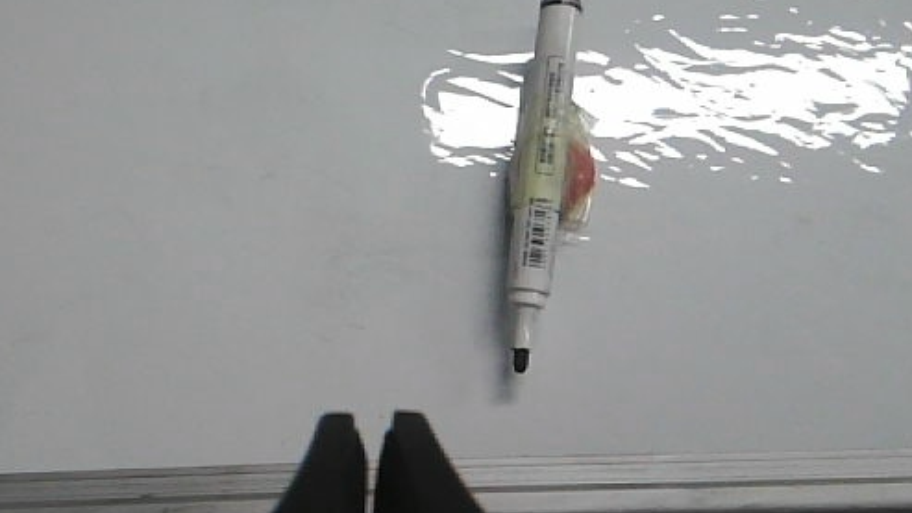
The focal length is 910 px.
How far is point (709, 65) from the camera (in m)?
0.349
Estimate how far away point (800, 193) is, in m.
0.329
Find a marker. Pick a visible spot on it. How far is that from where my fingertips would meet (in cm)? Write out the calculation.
Where the fingertips would meet: at (368, 477), depth ≈ 11.6 cm
Marker: at (541, 182), depth ≈ 30.4 cm
Ahead = object depth - fingertip depth = 30.4 - 11.6 = 18.8 cm
Right of the fingertips ≈ 5.7 cm
Down from the fingertips ≈ -4.5 cm
Total distance = sqrt(ahead^2 + right^2 + down^2) = sqrt(18.8^2 + 5.7^2 + (-4.5)^2) = 20.2 cm
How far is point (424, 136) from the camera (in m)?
0.339
